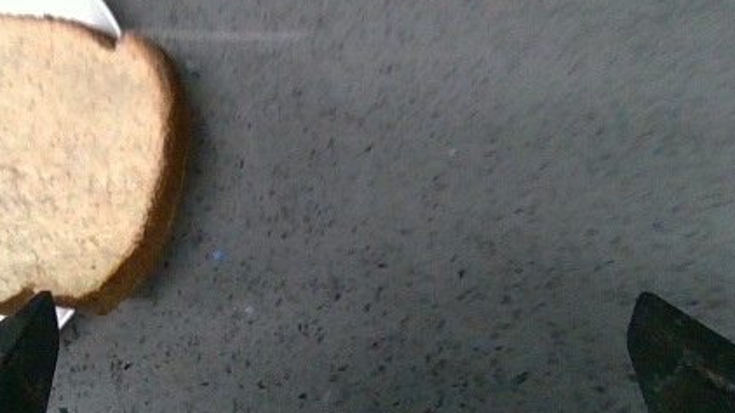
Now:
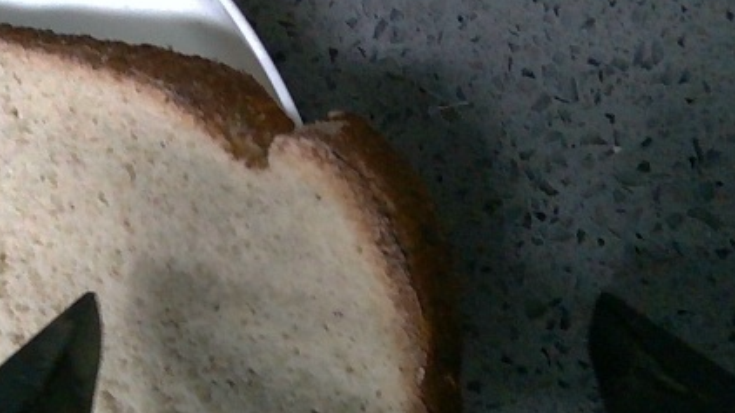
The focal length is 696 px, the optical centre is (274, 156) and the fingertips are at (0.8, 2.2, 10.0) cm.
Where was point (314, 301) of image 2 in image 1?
[127, 99]
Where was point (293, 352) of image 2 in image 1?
[114, 122]
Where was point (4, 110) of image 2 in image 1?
out of view
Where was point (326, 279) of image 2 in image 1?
[134, 89]
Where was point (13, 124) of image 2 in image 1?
out of view
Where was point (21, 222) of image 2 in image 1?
out of view
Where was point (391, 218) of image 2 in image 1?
[162, 61]
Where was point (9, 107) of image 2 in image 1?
out of view
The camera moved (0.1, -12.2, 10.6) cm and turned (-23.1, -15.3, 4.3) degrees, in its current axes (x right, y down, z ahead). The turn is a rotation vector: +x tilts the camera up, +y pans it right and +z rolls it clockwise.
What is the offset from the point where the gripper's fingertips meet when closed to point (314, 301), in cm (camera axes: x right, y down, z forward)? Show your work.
Same point in image 1: (127, 99)
Lens distortion: small
Corrected for the turn = (127, 99) rotated by (23.1, 15.3, -4.3) degrees = (296, -201)
Shift in y = -201 − 301 = -502 px
Pixels from centre = -201 − 156 = -357 px
Depth = (focal length × move down − pixels from centre × move ahead) / shift = (696 × (-12.2) − (-357) × 10.6) / (-502) = (-8491.2 − (-3784.2)) / (-502) = -4707 / (-502) = 9.4 cm
Right of the camera = (x − centre x) × depth / focal length = (314 − 274) × 9.4 / 696 = 0.5 cm
Down from the camera = (y − centre y) × depth / focal length = (301 − 156) × 9.4 / 696 = 2.0 cm
Offset = (right, down, depth) − fingertips = (0.5, 2.0, 9.4) − (0.8, 2.2, 10.0) = (-0.3, -0.2, -0.6) cm
Between the fingers? yes
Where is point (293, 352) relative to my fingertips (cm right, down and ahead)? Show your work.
Same point in image 1: (114, 122)
Lens distortion: small
Corrected for the turn = (114, 122) rotated by (23.1, 15.3, -4.3) degrees = (285, -172)
Shift in y = -172 − 352 = -524 px
Pixels from centre = -172 − 156 = -328 px
Depth = (focal length × move down − pixels from centre × move ahead) / shift = (696 × (-12.2) − (-328) × 10.6) / (-524) = (-8491.2 − (-3476.8)) / (-524) = -5014.4 / (-524) = 9.6 cm
Right of the camera = (x − centre x) × depth / focal length = (293 − 274) × 9.6 / 696 = 0.3 cm
Down from the camera = (y − centre y) × depth / focal length = (352 − 156) × 9.6 / 696 = 2.7 cm
Offset = (right, down, depth) − fingertips = (0.3, 2.7, 9.6) − (0.8, 2.2, 10.0) = (-0.5, 0.5, -0.4) cm
Between the fingers? yes
